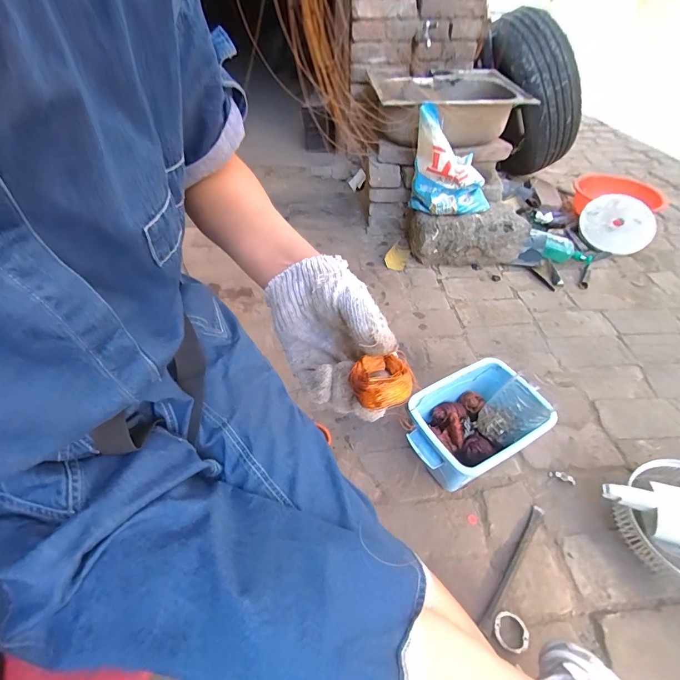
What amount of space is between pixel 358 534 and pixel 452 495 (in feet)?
1.562

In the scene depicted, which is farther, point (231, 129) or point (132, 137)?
point (231, 129)

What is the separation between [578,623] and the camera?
627 millimetres

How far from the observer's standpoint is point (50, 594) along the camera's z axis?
0.281 m

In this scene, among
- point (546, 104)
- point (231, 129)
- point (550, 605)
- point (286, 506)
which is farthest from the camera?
point (546, 104)

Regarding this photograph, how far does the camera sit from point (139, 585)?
11.75 inches

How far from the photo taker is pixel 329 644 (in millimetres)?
286

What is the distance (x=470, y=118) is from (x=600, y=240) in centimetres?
79.1

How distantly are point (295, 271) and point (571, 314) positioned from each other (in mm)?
1174

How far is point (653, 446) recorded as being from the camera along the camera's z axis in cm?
84.4

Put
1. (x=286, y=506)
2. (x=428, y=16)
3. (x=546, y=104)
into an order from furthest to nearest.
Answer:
1. (x=546, y=104)
2. (x=428, y=16)
3. (x=286, y=506)

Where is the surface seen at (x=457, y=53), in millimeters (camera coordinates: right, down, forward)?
(469, -1145, 1447)

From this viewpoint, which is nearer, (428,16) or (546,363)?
(546,363)

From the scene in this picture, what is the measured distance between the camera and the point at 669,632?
619 mm

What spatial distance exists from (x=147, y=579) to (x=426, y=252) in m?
1.203

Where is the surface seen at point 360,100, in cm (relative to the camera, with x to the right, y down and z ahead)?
(8.4, -99.7, 150.8)

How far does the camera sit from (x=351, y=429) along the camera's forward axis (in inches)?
35.05

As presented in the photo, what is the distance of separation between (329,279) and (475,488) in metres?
0.702

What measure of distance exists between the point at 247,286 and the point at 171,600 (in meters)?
1.020

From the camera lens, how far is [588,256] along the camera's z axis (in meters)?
1.345

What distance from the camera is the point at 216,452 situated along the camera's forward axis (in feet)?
1.342

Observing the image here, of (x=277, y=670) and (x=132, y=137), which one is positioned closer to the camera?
(x=132, y=137)

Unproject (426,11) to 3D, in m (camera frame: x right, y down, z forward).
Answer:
(0.326, -1.231, 1.359)
